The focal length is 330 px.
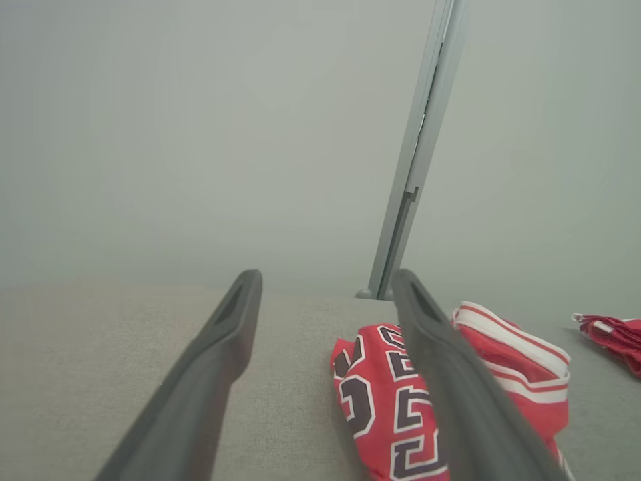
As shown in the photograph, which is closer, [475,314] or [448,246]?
[475,314]

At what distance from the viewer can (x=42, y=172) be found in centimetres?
63.6

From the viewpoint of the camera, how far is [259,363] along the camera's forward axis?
0.312 meters

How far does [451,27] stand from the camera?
0.608 metres

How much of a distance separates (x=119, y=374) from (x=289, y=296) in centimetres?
22.7

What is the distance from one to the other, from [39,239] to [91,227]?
11.4cm

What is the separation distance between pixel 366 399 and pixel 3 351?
328mm

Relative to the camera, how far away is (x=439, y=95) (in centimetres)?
66.0

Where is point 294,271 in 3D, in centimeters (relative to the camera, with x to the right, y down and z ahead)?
(-6.0, 7.2, 76.0)

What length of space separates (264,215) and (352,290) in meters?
0.280

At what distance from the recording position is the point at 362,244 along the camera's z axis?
755 millimetres

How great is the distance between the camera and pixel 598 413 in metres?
0.306

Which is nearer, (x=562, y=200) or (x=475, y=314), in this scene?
(x=475, y=314)

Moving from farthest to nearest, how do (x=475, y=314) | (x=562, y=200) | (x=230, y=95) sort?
(x=562, y=200)
(x=230, y=95)
(x=475, y=314)

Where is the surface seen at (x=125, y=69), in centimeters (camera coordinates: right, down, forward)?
(-34.4, -30.1, 59.0)

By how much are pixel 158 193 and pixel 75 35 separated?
0.955 ft

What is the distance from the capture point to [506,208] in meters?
0.752

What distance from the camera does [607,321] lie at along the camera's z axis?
0.434 metres

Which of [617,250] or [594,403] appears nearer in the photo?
[594,403]

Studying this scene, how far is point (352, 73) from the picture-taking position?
627 mm

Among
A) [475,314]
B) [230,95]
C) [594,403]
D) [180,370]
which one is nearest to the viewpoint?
[180,370]

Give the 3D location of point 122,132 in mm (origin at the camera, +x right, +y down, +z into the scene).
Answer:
(-370, -202, 626)

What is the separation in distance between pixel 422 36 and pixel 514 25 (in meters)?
0.185
